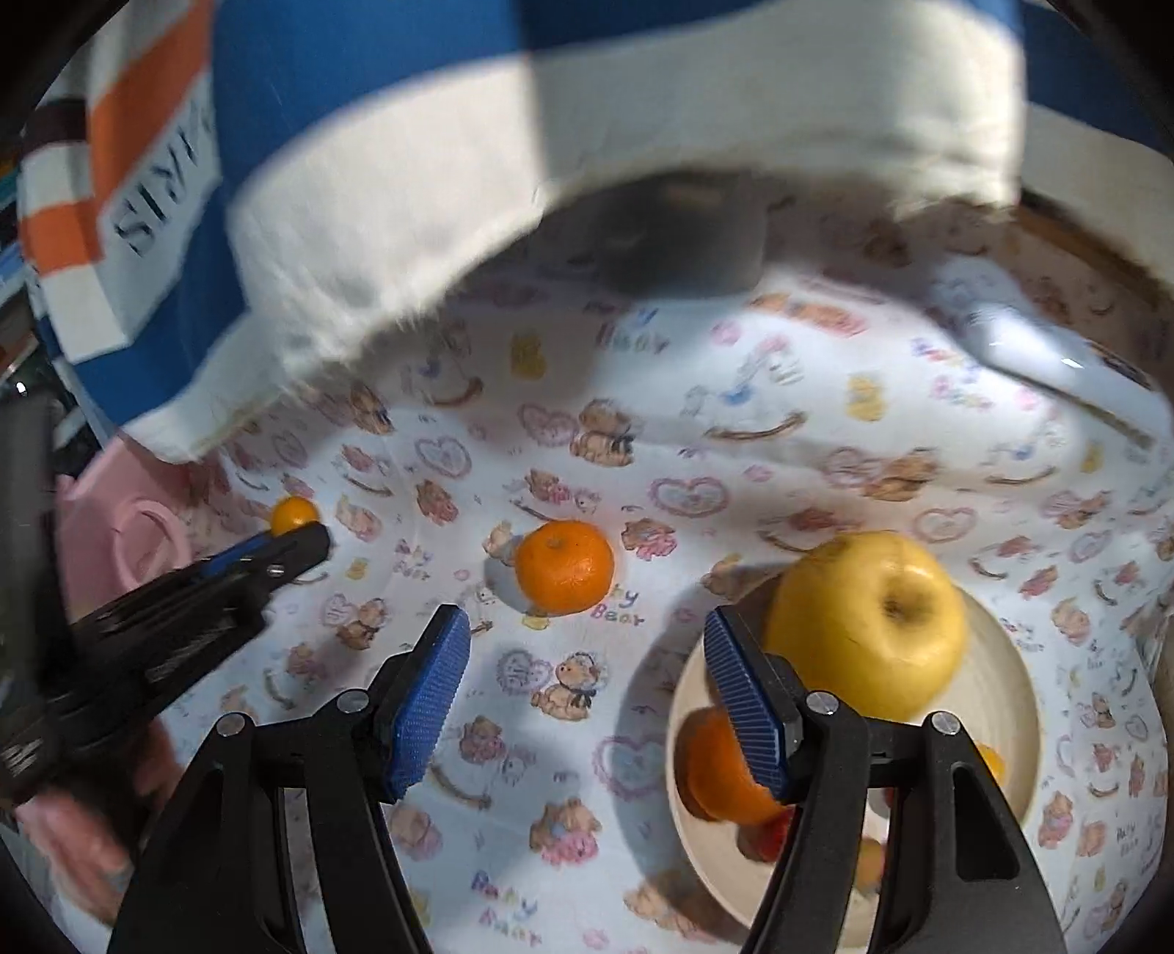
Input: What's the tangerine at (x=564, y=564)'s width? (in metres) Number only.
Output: 0.048
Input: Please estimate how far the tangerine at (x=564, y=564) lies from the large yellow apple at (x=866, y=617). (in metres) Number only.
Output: 0.137
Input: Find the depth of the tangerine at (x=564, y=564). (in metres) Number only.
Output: 0.215
